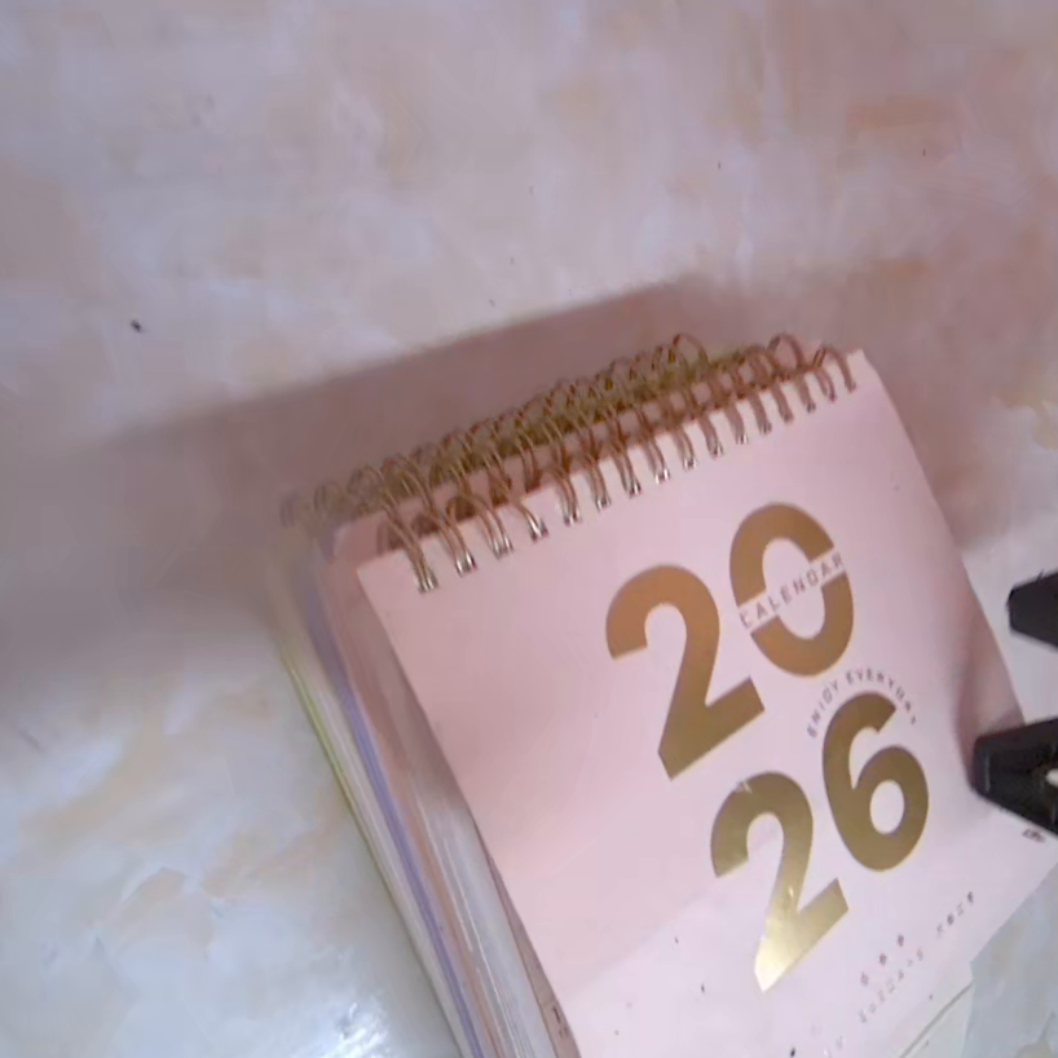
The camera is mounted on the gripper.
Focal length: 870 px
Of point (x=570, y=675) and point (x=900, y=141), point (x=570, y=675) is higher.
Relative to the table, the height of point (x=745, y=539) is 6 centimeters.
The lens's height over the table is 19 centimeters.
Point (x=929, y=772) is 7 centimeters above the table.
